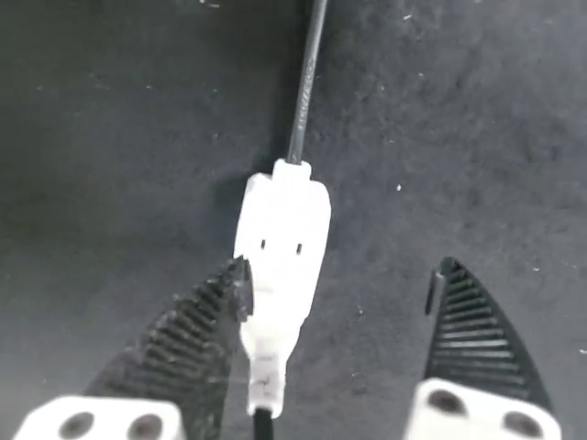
Query: which one closer to camera, the tabletop at pixel (110, 110) or pixel (309, 378)?
Result: the tabletop at pixel (110, 110)
Query: Does the white plug at pixel (283, 229) appear deeper in the image than pixel (323, 299)?
Result: nope
Query: Pixel (180, 99) — depth?
Result: 133 mm
Query: Tell me the distance from the viewpoint to pixel (219, 46).
Result: 126 mm
Query: Is it pixel (71, 248) or pixel (95, 23) that's farther from the camera?
Result: pixel (71, 248)
Query: What depth does the camera see pixel (274, 85) at?
Result: 131 mm
Query: If you measured straight from pixel (323, 299) to the white plug at pixel (283, 229) with a ruler, what would you get?
Result: 50 mm
